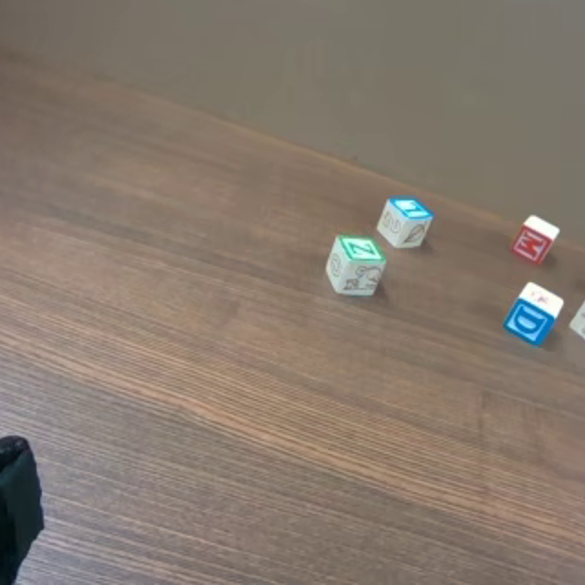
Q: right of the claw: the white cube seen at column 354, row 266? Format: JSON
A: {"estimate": true}
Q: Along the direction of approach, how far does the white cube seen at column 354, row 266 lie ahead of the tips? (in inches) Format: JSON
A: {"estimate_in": 11.8}
